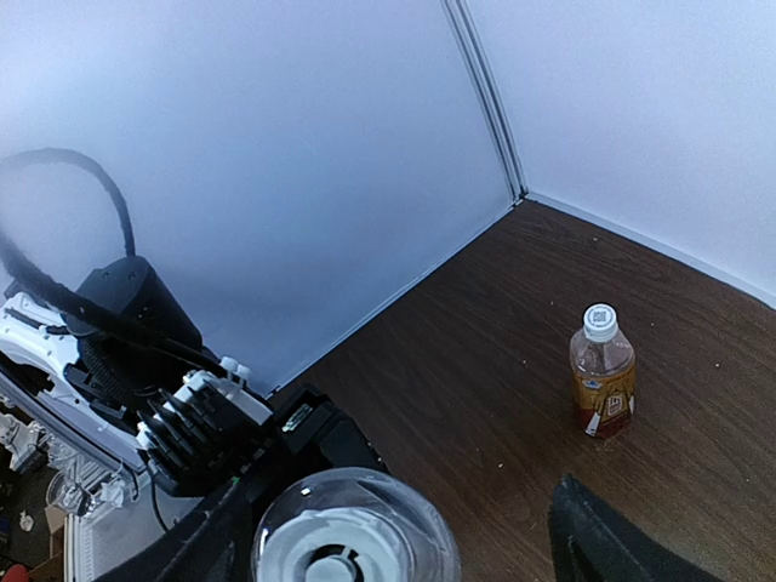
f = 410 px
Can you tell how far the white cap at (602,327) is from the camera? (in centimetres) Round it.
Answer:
32
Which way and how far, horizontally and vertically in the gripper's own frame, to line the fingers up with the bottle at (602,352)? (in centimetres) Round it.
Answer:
right by 18, then down by 10
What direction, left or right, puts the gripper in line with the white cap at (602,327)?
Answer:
right
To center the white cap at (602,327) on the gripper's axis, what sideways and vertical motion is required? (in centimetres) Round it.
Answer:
right by 17, then down by 7
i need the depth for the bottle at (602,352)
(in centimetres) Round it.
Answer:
33
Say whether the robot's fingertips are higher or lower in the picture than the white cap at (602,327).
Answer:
lower
